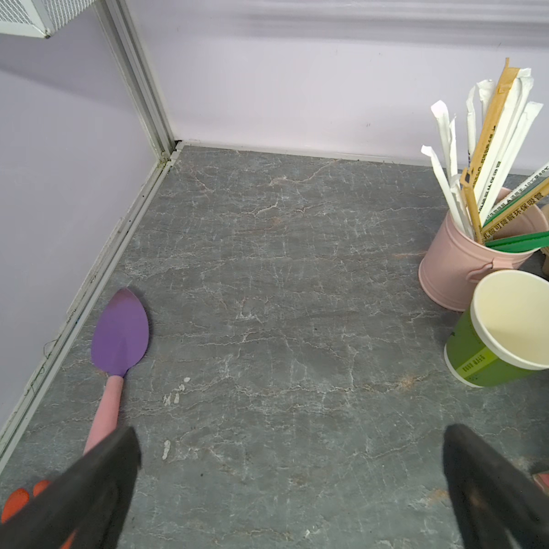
Answer right or left: which side of the purple scoop at 119,333 is the gripper on in the image?
Right
Is the gripper positioned left of the pink cup at 457,266? (yes/no)
Yes
After the gripper moves 40 cm in its pointing direction, are the fingertips beyond the point level with the purple scoop at 119,333? (yes/no)
Yes
